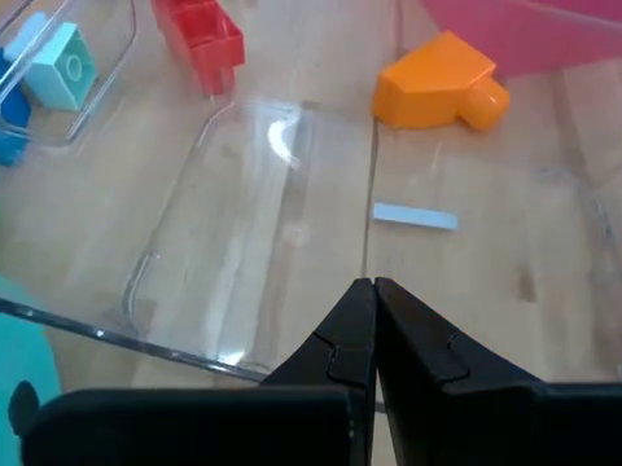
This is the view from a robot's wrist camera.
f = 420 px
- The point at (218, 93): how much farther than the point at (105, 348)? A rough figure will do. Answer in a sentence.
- The point at (218, 93) is farther from the camera than the point at (105, 348) by 0.07 m.
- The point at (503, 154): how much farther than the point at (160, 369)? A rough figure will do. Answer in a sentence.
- The point at (503, 154) is farther from the camera than the point at (160, 369) by 0.07 m.
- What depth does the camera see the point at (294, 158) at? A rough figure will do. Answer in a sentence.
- The depth at the point at (294, 158) is 0.23 m.
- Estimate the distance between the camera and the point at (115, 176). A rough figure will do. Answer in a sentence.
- The z-distance from the camera to the point at (115, 176) is 0.22 m.
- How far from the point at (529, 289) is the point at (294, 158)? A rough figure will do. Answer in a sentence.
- The point at (294, 158) and the point at (529, 289) are 0.14 m apart.
